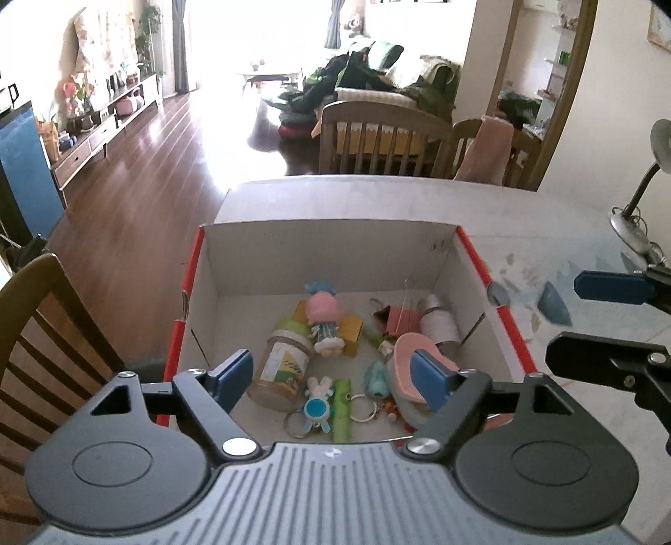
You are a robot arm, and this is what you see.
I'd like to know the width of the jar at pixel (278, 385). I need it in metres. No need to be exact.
approximately 0.04 metres
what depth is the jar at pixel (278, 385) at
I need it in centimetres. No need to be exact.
approximately 25 centimetres
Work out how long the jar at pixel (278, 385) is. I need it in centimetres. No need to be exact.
approximately 9 centimetres
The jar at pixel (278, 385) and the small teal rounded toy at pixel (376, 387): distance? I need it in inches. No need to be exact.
approximately 4 inches
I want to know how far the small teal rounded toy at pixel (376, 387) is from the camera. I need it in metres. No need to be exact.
approximately 0.28 metres
